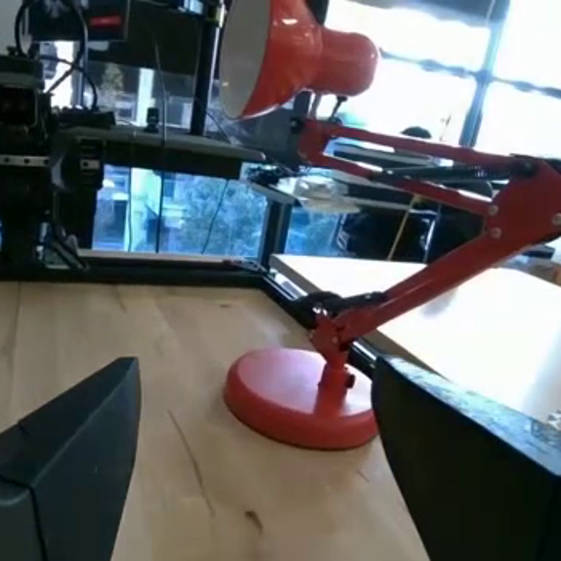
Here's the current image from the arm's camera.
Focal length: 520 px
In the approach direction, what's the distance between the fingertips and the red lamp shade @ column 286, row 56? I'd say 371 millimetres.
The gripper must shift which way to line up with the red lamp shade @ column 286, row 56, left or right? Going by the photo, right.
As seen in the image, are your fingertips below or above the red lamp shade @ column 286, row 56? The fingertips appear below the red lamp shade @ column 286, row 56 in the image.
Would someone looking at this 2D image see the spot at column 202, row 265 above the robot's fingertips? Yes.
